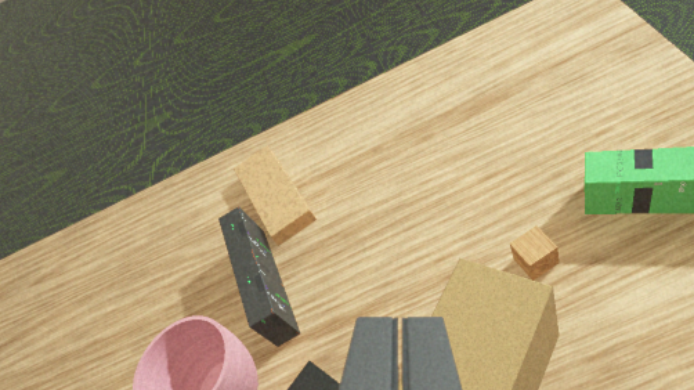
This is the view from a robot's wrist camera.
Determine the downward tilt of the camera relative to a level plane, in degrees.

46

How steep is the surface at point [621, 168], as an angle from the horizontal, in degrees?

0

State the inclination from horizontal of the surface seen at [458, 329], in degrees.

0

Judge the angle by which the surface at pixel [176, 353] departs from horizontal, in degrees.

84

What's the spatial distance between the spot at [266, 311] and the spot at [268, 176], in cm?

19.8

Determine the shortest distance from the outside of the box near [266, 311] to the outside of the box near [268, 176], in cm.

0.7

